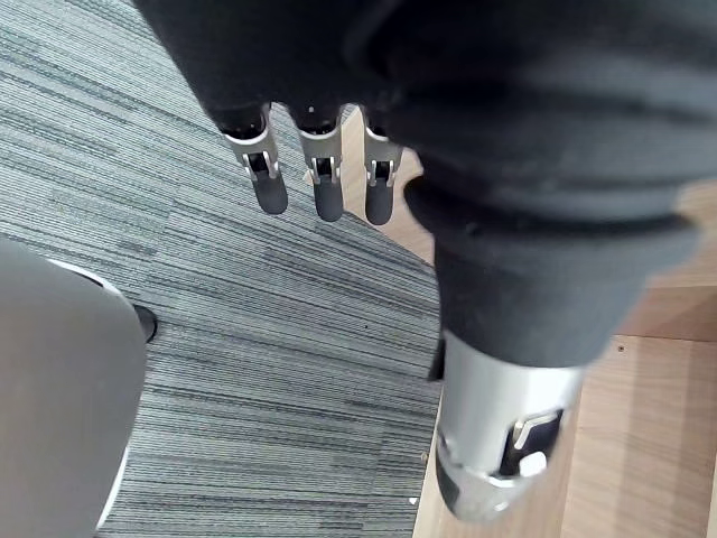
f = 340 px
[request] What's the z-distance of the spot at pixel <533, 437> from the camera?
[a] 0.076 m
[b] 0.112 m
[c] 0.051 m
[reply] [c]
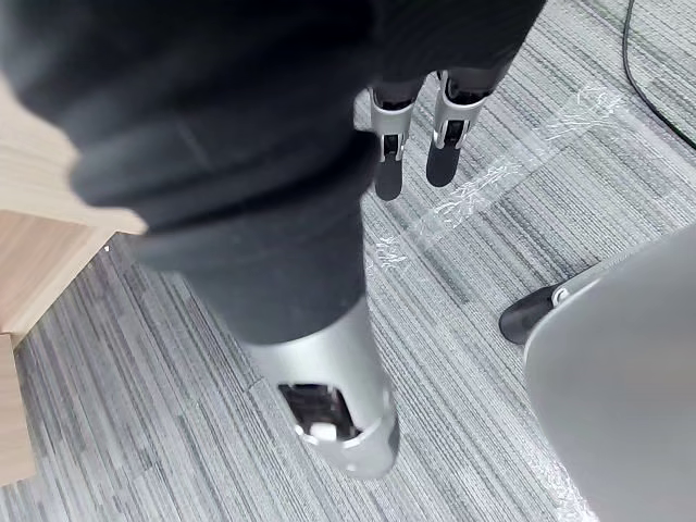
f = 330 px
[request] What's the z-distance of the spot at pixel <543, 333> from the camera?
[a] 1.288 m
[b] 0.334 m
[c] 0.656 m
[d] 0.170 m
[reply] [d]
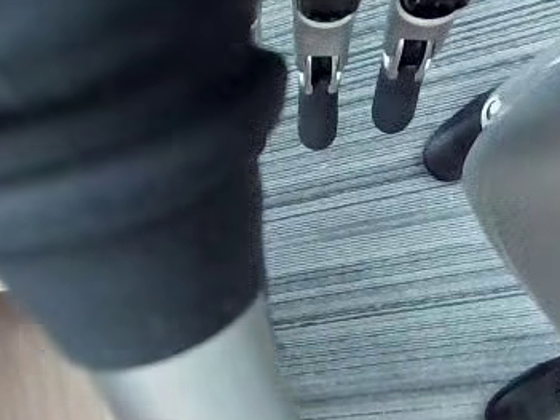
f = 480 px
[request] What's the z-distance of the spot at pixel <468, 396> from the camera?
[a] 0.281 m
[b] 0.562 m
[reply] [b]
